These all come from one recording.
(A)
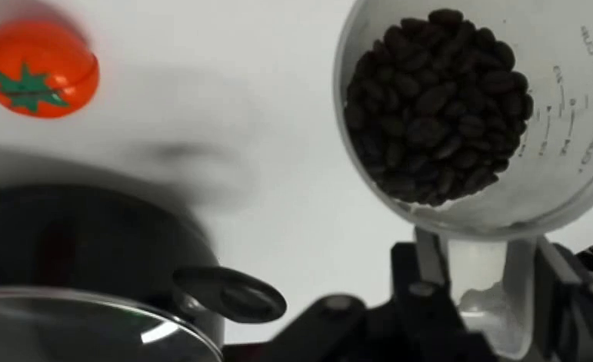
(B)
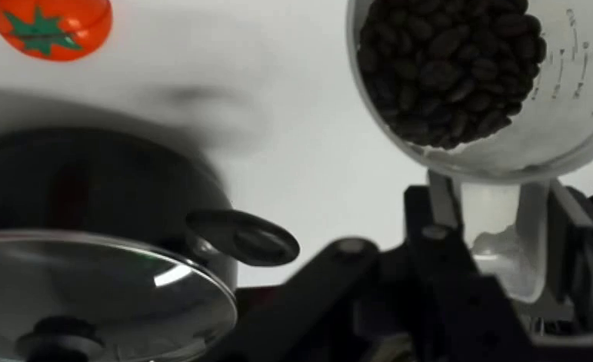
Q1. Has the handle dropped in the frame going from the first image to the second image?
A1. no

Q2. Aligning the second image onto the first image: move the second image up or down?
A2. down

